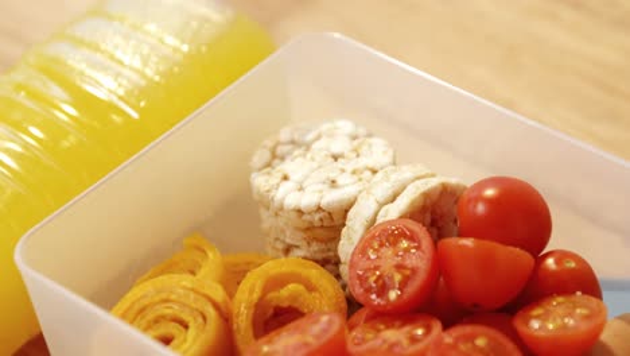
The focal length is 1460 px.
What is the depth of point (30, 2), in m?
0.674
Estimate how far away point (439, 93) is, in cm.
53.1
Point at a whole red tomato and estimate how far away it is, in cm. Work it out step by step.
Pixel: (505, 213)
Opposite edges: (459, 198), (551, 228)
Span in pixels = sqrt((551 - 459)**2 + (228 - 198)**2) = 97 px
Physical span ~ 3.1 cm
Distance from the camera = focal length * physical span / span in pixels = 1460 * 3.1 / 97 = 46.7 cm
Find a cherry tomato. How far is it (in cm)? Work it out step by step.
Pixel: (482, 271)
Opposite edges: (439, 262), (527, 281)
Span in pixels = sqrt((527 - 439)**2 + (281 - 262)**2) = 90 px
Physical span ~ 2.7 cm
Distance from the camera = focal length * physical span / span in pixels = 1460 * 2.7 / 90 = 43.8 cm
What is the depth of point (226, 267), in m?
0.512
